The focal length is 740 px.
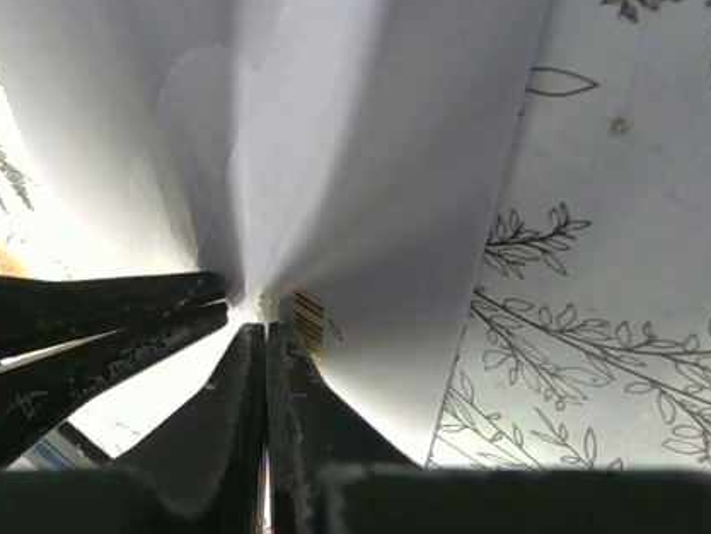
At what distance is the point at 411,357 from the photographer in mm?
130

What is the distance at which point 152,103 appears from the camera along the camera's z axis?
12.5 cm

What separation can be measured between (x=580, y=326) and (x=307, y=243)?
4.6 centimetres

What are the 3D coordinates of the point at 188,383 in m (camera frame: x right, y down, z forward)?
(-0.047, 0.033, 0.205)

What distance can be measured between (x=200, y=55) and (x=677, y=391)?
0.268 feet

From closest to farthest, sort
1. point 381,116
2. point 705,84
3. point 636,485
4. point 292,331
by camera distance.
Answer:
point 636,485
point 705,84
point 381,116
point 292,331

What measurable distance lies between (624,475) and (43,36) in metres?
0.131

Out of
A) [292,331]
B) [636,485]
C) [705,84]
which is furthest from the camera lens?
[292,331]

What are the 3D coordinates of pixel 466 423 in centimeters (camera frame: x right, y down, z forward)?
(1.9, 2.8, 13.5)

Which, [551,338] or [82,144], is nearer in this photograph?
[551,338]

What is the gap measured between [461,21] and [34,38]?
9.1cm

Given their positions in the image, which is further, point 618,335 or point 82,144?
point 82,144

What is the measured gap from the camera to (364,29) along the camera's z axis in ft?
0.296

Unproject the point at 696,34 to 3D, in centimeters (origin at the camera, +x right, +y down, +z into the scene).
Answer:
(3.1, -2.1, 7.0)

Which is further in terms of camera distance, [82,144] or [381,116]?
[82,144]

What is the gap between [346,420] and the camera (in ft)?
0.308

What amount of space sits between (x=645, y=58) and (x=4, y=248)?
0.212m

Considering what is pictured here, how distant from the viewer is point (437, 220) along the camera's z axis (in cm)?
10.5

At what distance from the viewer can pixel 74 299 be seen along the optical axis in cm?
11.5

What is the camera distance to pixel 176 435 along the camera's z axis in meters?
0.087

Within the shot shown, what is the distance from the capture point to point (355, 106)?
0.325 feet

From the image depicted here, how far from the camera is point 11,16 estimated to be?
134 mm

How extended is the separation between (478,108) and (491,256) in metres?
0.023
